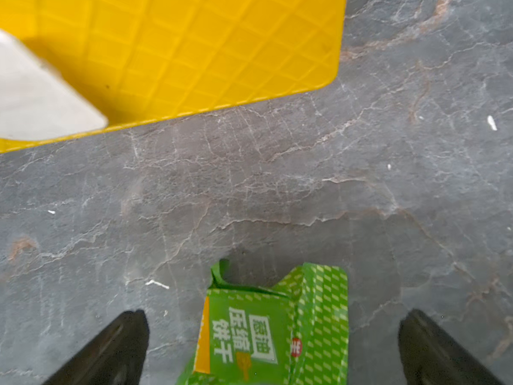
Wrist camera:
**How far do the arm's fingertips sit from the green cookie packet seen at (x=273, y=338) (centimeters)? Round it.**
I'd put it at 4 centimeters.

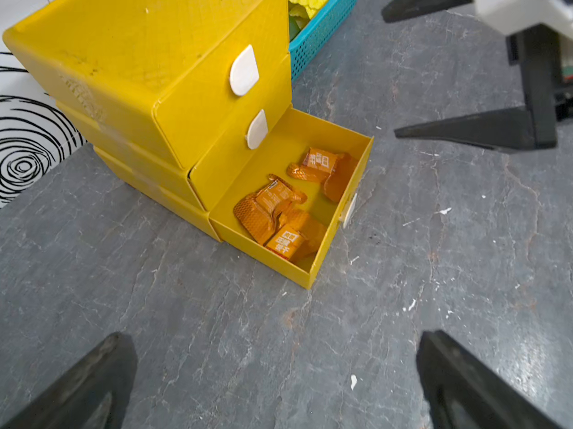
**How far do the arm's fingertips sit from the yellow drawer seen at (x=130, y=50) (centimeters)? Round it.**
I'd put it at 25 centimeters.

